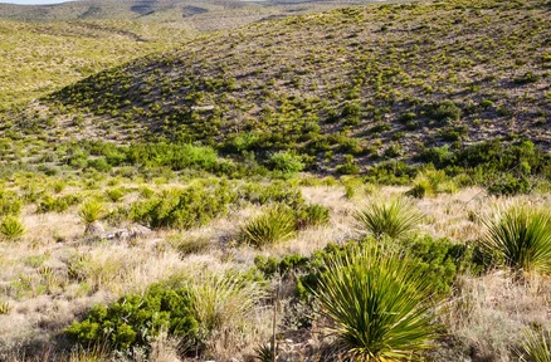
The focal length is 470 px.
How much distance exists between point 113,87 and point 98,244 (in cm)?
3359

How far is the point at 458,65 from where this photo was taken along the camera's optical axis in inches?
1167

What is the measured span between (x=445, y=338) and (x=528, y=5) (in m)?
42.6

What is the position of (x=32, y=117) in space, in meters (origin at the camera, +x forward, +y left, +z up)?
(34.28, 17.71, 4.63)

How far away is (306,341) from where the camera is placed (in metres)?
4.56

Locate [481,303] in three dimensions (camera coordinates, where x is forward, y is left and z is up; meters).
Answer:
(5.00, -2.17, -1.29)

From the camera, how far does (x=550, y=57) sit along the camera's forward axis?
2750 cm

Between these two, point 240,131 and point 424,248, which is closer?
point 424,248

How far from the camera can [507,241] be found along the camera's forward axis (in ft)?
20.0

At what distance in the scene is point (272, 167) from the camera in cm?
2104

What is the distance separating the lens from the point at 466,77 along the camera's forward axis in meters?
27.6

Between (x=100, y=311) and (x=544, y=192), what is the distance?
1046 cm

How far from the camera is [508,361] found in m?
3.83

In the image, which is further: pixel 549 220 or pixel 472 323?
pixel 549 220

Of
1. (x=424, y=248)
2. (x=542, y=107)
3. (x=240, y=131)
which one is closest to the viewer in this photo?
(x=424, y=248)

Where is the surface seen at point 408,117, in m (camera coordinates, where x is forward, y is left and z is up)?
(24.08, -6.76, 3.24)

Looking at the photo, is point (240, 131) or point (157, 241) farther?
point (240, 131)

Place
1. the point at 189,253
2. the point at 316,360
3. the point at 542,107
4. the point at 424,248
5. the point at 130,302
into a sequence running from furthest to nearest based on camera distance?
the point at 542,107 > the point at 189,253 > the point at 424,248 > the point at 130,302 > the point at 316,360

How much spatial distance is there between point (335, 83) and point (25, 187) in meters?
20.7

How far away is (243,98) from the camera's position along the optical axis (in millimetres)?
31280

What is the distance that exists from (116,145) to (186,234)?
1981cm

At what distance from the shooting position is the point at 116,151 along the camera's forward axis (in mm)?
24586

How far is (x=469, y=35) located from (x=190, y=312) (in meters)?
35.6
